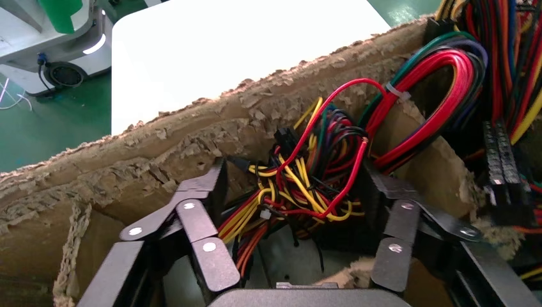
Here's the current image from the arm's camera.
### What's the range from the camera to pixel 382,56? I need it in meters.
~0.165 meters

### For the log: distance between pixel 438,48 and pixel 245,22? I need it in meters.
~0.573 meters

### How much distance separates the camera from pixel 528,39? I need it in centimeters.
~13.9 centimeters

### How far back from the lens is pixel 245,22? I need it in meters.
~0.639 meters

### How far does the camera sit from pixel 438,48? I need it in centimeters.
~14.7 centimeters

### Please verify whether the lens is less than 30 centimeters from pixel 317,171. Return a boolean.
true

